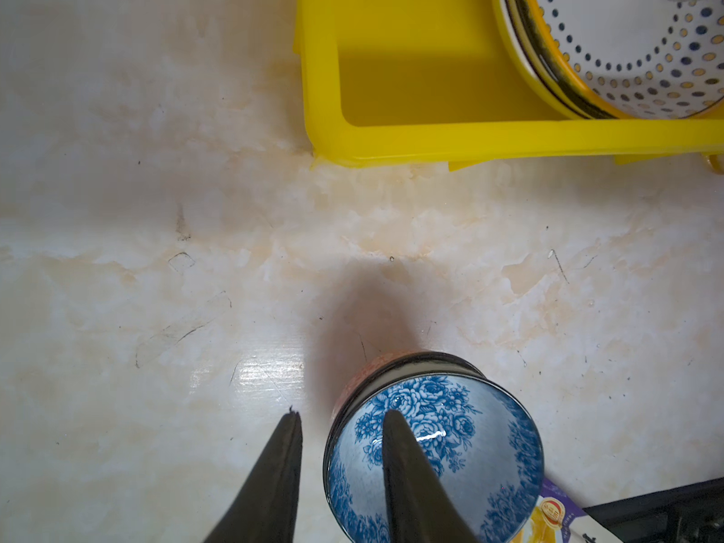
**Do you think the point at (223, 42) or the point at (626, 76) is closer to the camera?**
the point at (223, 42)

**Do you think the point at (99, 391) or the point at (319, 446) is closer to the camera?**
the point at (99, 391)

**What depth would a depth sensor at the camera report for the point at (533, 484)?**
18cm

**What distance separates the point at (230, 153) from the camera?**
19cm

